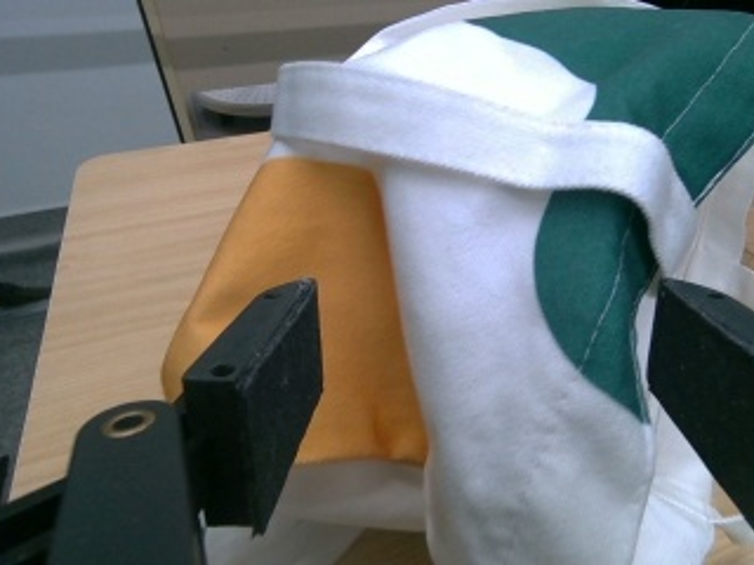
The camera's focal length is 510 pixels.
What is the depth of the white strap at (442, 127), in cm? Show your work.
Real span ≈ 13.2 cm
Edge pixels: (280, 72), (692, 213)
Span in the image = sqrt((692 - 280)^2 + (213 - 72)^2) = 435 px
Depth = focal length * real span / span in the image = 510 * 13.2 / 435 = 15.5 cm
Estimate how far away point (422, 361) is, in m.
0.13
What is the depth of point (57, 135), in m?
1.24
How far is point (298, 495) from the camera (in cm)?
16.9
